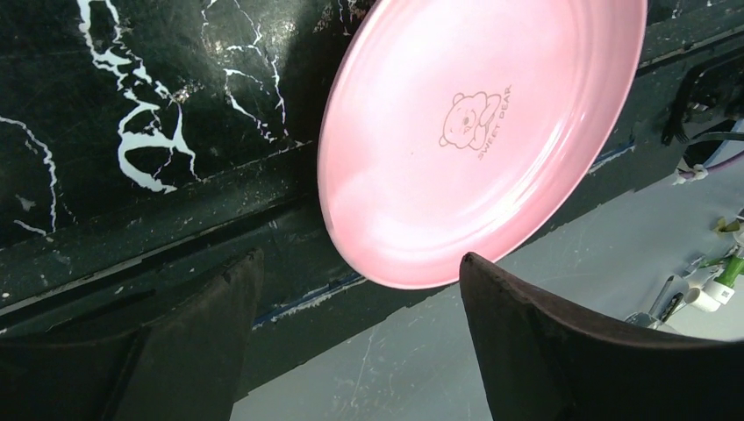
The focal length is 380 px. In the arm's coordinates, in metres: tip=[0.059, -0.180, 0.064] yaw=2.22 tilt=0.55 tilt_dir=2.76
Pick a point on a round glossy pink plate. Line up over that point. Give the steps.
Round glossy pink plate: at (473, 132)
Where the gripper would land: (330, 221)
Error right in the picture ~ 0.098 m
Error up in the picture ~ 0.016 m
Picture right, in the arm's axes = (cos(yaw), sin(yaw)) = (cos(2.22), sin(2.22)) = (-0.605, 0.797)
Picture up, in the arm's axes = (-sin(yaw), cos(yaw)) = (-0.797, -0.605)
Move = error right * picture right + error up * picture up = 0.098 * (-0.605, 0.797) + 0.016 * (-0.797, -0.605) = (-0.072, 0.068) m
Goal = tip + move = (0.059, -0.180) + (-0.072, 0.068) = (-0.013, -0.112) m
Length of the move = sqrt((-0.072)**2 + 0.068**2) = 0.099 m
Already lined up (within 0.02 m)? 0.099 >= 0.02, so no
